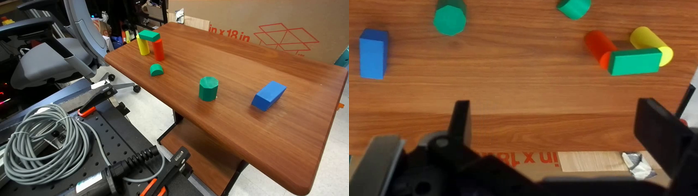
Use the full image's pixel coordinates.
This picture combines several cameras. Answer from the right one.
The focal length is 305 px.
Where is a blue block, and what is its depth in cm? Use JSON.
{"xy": [372, 59], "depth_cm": 39.3}
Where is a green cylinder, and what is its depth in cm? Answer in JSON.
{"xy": [449, 21], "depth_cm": 36.6}
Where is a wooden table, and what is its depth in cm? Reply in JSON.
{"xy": [502, 89], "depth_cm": 48.1}
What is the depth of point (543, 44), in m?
0.444
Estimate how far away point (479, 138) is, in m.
0.534
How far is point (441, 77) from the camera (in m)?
0.456
